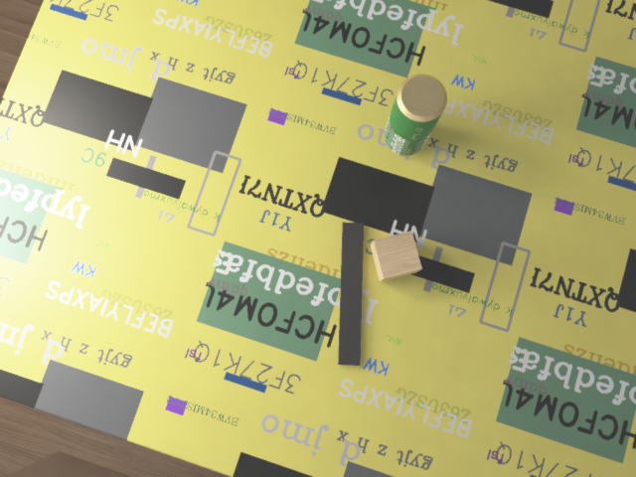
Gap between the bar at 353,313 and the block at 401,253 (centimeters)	0.9
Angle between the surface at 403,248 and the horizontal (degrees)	0
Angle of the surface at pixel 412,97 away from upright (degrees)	90
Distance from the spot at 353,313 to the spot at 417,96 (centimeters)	26.4
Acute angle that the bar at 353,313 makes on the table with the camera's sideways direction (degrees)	88
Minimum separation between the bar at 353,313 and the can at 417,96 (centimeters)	9.8
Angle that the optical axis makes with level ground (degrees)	82
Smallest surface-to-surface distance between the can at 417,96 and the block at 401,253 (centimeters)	10.2
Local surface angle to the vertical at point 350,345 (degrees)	90
